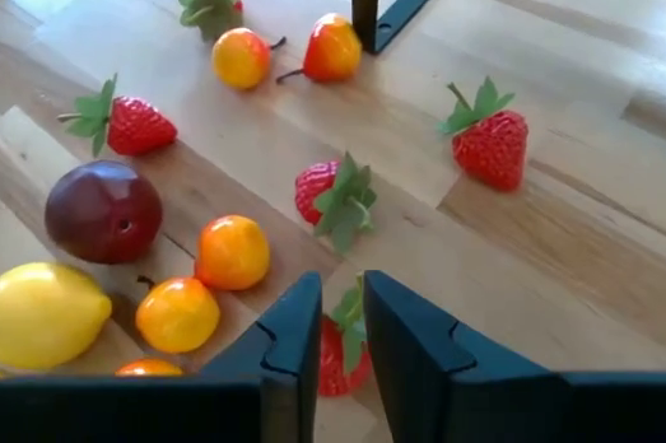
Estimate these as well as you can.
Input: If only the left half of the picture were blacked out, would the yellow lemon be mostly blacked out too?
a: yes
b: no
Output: a
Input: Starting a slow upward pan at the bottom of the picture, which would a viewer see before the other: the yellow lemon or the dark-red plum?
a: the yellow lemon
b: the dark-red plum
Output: a
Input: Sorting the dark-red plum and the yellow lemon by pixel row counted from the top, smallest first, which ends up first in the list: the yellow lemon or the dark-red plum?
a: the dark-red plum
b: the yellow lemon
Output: a
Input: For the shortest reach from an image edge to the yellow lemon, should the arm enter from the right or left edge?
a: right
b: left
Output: b
